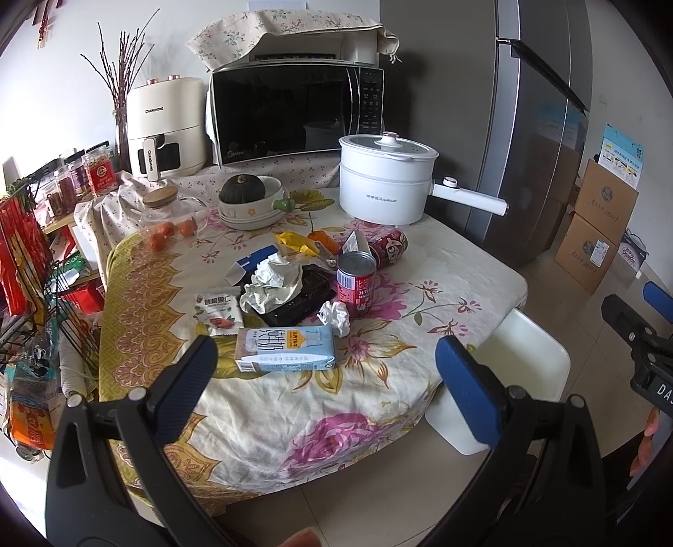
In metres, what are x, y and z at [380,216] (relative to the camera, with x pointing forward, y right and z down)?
(0.552, 0.122, -0.106)

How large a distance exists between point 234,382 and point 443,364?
0.265 metres

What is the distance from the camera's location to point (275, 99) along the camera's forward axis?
1.694 ft

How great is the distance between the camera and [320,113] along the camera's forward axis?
0.582 m

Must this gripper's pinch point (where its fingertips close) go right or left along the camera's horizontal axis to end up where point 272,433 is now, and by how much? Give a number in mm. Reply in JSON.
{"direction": "left", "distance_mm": 57}

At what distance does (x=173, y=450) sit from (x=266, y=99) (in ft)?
2.216

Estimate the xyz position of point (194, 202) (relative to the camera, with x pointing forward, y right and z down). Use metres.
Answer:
(0.613, -0.348, -0.166)

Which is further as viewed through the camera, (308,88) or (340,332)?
(308,88)

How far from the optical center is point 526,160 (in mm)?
503

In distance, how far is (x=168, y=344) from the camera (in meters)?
0.315

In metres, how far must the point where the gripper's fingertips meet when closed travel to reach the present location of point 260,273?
0.200

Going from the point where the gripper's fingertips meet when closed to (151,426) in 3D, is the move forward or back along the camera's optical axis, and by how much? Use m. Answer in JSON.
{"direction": "back", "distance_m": 0.075}

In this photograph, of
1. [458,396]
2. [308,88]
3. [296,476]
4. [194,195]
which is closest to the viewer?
[458,396]

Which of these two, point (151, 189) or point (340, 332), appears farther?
point (151, 189)

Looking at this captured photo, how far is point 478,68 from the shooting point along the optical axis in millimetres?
427

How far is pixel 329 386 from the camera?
0.938 ft

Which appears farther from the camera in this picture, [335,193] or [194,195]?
[335,193]

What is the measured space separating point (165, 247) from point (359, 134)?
570mm

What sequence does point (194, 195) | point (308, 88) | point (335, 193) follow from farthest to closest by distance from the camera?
point (335, 193) → point (194, 195) → point (308, 88)

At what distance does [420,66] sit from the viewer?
60.2cm

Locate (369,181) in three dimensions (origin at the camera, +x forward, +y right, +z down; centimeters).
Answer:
(51.2, 9.3, -17.2)

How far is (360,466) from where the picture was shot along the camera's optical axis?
1.392 ft

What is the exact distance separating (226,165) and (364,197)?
1.273ft

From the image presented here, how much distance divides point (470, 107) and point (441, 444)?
2.761 feet

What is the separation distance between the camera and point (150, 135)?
50.2cm

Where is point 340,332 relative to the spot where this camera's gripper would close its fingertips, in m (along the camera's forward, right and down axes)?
(0.186, 0.019, 0.050)

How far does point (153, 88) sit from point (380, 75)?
0.601 m
